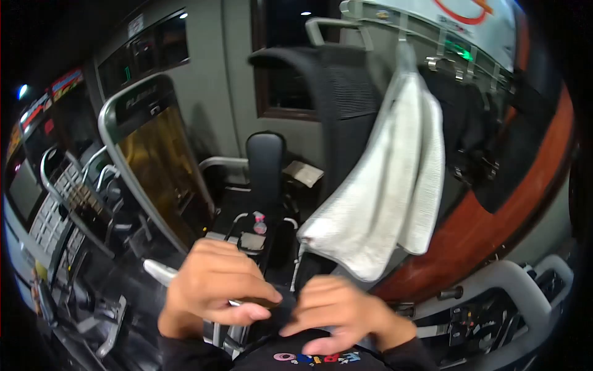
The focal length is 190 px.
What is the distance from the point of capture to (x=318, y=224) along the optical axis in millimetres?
230

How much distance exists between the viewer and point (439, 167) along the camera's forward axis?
0.632 feet

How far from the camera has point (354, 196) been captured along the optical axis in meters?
0.224

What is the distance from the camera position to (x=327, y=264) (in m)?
0.334

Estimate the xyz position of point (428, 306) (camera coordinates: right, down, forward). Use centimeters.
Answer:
(92.9, 77.3, 89.1)

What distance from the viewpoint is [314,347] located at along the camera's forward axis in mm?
144

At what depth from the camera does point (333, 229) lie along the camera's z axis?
9.36 inches

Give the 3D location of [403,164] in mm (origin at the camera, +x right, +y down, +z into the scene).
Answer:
(138, -38, 209)

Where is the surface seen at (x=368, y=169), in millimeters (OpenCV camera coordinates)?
(87, -30, 211)

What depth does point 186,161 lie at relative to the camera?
1372 millimetres

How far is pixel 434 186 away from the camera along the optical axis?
20.9cm

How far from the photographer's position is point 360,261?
29.2 centimetres

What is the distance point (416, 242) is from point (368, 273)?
0.100m
